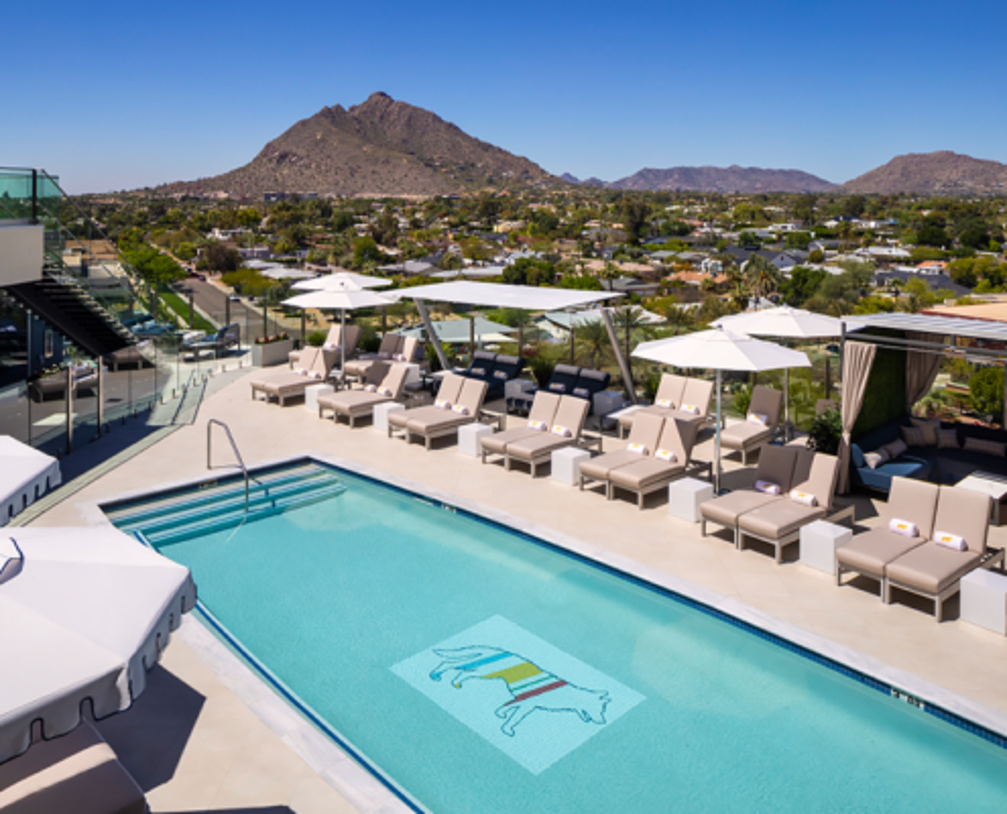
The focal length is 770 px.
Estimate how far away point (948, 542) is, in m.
6.473
